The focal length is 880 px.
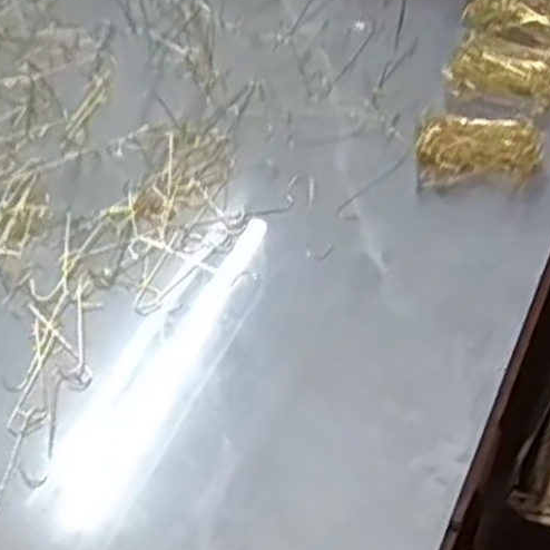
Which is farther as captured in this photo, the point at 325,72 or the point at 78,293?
the point at 325,72

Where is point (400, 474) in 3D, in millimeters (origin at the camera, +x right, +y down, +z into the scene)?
(58, 92, 396)

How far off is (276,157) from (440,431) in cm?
21.1

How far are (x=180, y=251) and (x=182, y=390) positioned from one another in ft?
0.298

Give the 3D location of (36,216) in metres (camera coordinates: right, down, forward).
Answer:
(-0.134, -0.031, 0.513)

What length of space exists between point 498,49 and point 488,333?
0.198 m

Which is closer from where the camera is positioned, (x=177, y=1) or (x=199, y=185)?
(x=199, y=185)

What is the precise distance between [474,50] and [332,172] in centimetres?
11.9

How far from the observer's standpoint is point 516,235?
1.590 ft

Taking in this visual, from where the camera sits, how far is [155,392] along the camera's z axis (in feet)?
1.418

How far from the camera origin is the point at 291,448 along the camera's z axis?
1.340ft

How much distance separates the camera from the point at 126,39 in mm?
622

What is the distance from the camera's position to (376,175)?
0.517 metres

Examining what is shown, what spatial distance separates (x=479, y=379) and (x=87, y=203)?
0.807ft

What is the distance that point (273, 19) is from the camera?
0.634 metres

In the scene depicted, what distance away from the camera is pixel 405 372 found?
43.2 centimetres

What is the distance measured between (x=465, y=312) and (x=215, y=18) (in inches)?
11.70

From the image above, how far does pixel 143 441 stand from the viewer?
414mm

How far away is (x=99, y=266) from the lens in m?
0.487

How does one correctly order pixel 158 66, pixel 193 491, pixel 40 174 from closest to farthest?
1. pixel 193 491
2. pixel 40 174
3. pixel 158 66

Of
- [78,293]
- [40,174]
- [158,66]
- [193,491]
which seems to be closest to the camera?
[193,491]

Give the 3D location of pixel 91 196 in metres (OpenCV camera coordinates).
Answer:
(-0.105, -0.044, 0.524)
